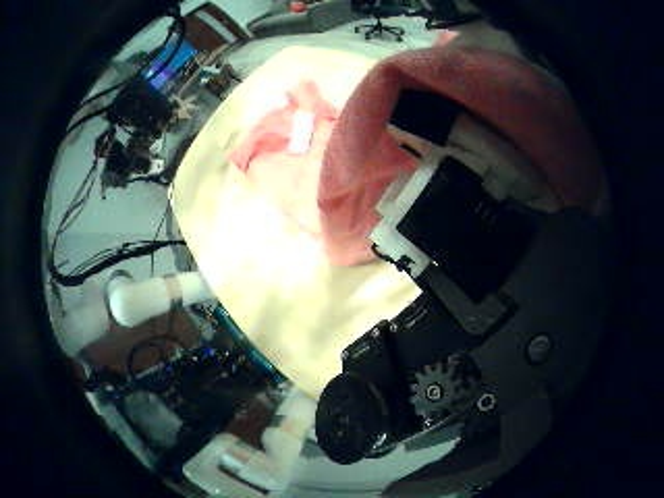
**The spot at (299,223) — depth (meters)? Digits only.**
0.28

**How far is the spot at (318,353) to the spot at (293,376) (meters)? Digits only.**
0.11

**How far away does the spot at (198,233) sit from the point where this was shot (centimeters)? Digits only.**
37

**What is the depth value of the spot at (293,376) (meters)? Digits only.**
0.31

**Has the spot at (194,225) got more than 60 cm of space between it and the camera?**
No

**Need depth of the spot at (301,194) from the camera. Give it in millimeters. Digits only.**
271

